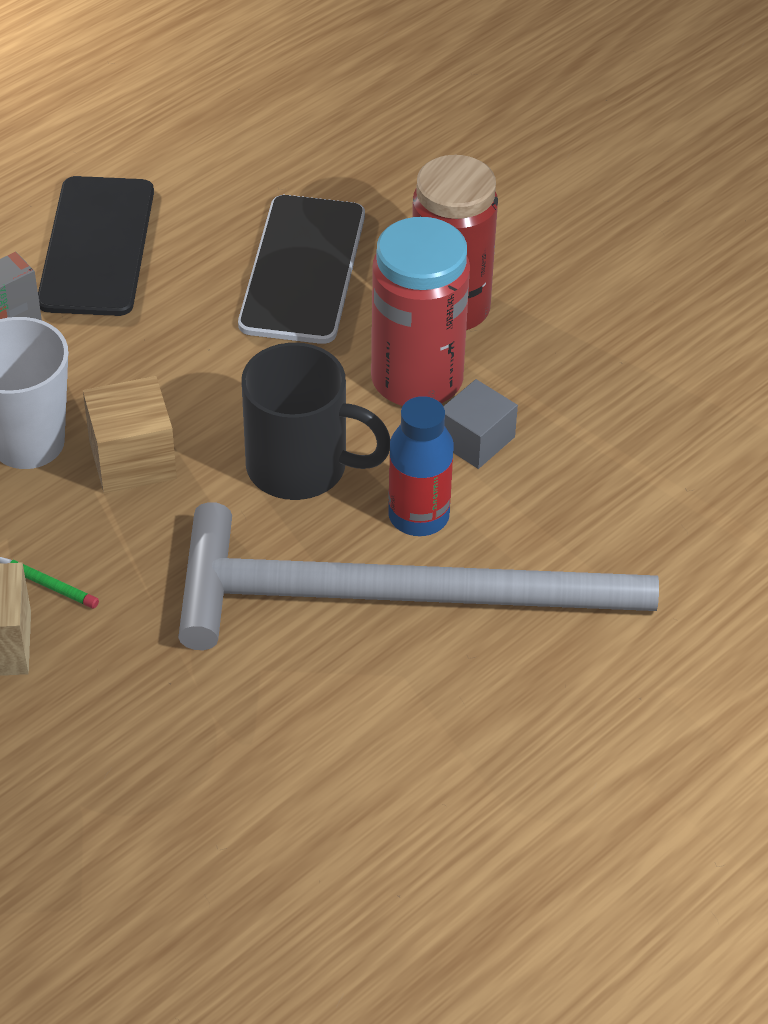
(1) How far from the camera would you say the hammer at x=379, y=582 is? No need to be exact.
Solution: Roughly 5 feet
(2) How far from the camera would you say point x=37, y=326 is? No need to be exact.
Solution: Roughly 5 feet
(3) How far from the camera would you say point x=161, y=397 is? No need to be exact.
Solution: Roughly 5 feet
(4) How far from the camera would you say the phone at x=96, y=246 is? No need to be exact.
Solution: Roughly 6 feet
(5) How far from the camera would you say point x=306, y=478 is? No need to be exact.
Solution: Roughly 5 feet
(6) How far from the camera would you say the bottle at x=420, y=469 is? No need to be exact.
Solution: Roughly 5 feet
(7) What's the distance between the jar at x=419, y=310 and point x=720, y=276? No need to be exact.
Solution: Roughly 1 foot
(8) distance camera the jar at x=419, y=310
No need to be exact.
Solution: Roughly 5 feet
